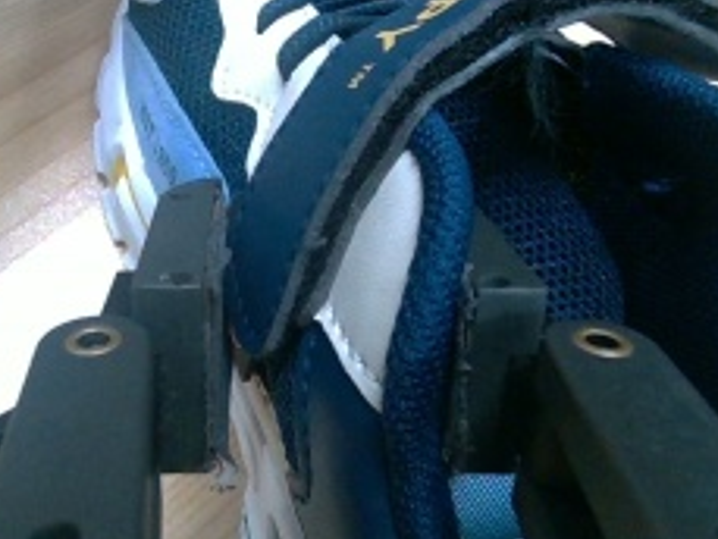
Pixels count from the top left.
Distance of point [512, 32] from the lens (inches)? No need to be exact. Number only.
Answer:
3
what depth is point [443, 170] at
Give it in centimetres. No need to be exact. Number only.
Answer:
7
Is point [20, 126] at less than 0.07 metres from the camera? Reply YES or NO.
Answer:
NO
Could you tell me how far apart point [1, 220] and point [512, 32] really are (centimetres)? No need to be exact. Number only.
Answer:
12
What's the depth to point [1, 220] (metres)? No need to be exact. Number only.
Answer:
0.15
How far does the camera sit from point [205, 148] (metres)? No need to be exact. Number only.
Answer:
0.11
